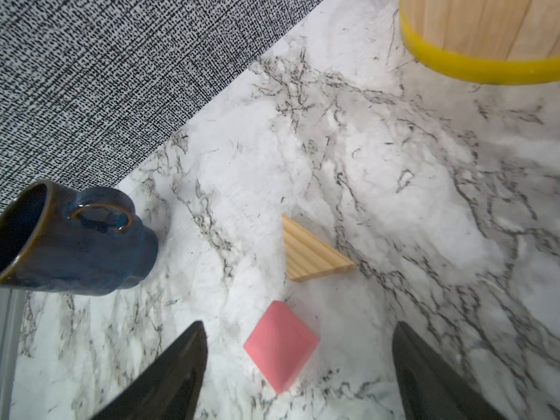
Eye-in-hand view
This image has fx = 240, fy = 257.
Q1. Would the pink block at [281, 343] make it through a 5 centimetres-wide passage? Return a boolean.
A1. True

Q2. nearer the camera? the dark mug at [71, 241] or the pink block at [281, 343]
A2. The pink block

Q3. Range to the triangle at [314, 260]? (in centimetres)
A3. 13 centimetres

